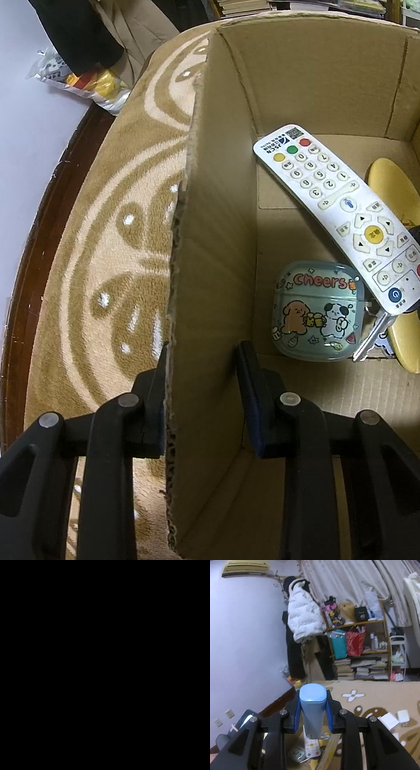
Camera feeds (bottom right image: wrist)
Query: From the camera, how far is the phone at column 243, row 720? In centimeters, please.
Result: 13.2
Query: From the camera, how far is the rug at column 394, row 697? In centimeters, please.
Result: 31.6
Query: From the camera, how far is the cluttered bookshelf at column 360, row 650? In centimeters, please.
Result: 95.5
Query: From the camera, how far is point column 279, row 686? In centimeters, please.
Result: 125.8
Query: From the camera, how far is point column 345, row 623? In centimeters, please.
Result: 101.0
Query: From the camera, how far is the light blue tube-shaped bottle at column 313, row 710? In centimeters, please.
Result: 9.5
